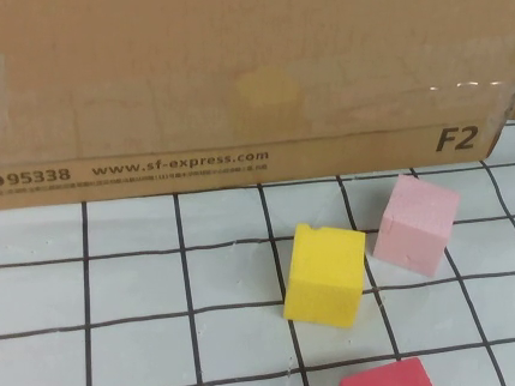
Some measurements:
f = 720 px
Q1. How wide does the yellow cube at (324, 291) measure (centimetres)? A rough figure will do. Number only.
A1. 4

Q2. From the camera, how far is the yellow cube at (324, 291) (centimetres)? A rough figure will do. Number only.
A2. 36

